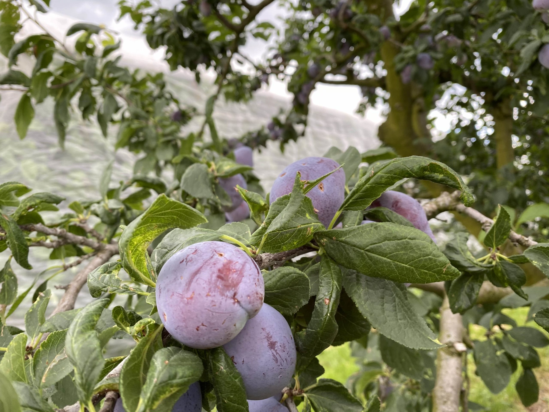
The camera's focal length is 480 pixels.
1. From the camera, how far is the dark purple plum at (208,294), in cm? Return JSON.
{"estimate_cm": 17.9}
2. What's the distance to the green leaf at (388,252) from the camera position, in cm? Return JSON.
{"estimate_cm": 20.3}
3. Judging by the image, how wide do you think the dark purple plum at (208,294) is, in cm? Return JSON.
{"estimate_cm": 4.2}
